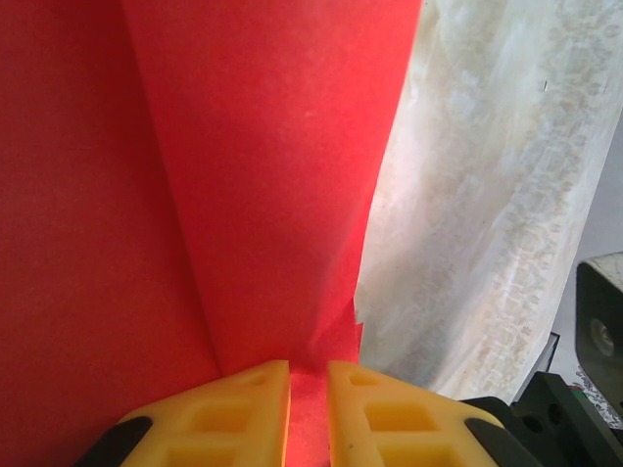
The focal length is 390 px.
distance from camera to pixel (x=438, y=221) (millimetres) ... 136
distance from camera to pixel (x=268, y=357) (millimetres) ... 86
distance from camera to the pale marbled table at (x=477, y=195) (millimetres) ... 156
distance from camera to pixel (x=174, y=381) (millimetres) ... 69
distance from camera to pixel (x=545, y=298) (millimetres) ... 371
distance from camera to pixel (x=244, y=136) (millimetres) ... 66
